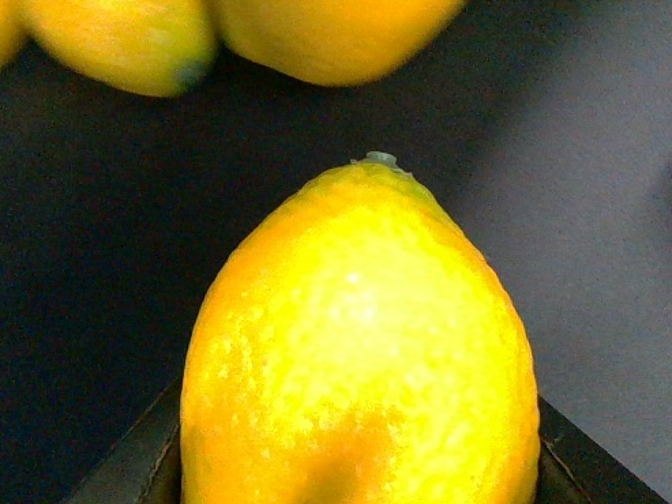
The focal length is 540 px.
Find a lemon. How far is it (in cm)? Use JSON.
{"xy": [355, 392], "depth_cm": 6.6}
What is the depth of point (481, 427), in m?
0.07
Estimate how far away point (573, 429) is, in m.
0.08
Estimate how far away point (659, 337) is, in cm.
15.3
